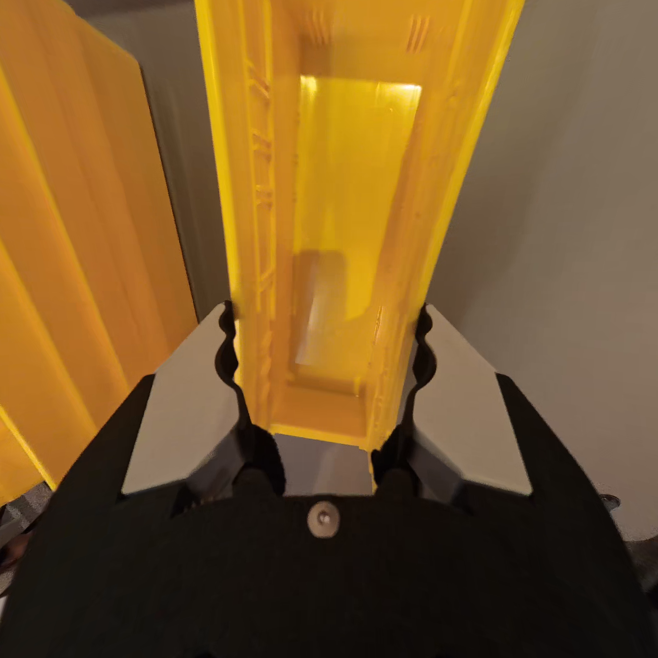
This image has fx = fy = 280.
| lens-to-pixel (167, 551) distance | 0.046 m |
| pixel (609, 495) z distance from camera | 0.301 m |
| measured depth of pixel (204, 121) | 0.191 m |
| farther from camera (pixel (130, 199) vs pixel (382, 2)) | pixel (130, 199) |
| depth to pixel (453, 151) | 0.107 m |
